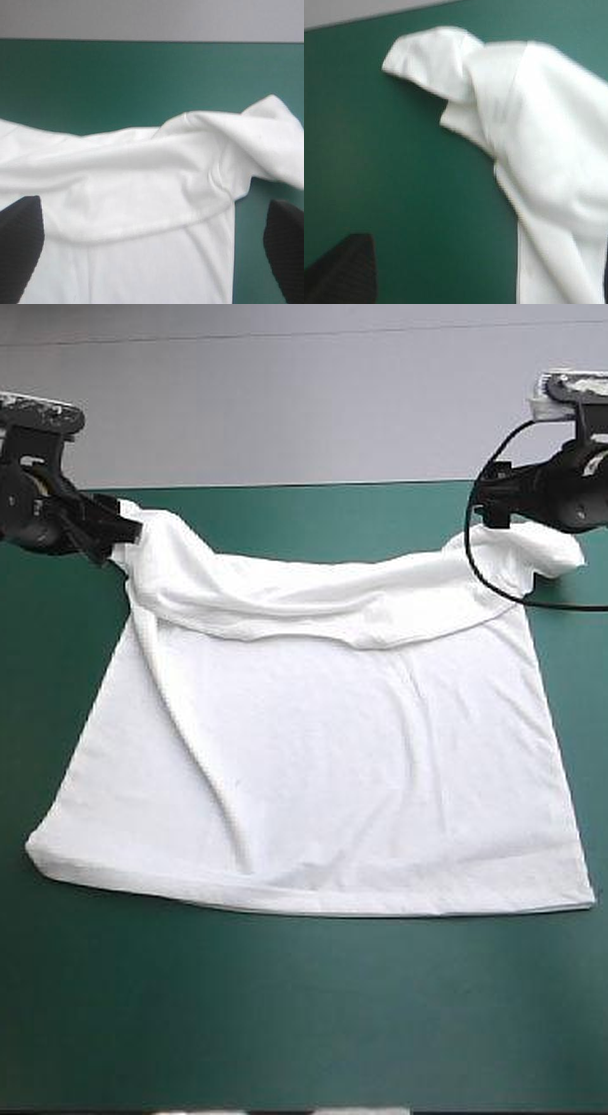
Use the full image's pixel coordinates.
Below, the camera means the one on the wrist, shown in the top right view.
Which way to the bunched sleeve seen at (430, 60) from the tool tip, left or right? left
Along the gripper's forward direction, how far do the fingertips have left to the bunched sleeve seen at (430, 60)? 26.8 cm
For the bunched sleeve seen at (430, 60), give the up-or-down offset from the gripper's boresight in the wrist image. up: 1.1 cm
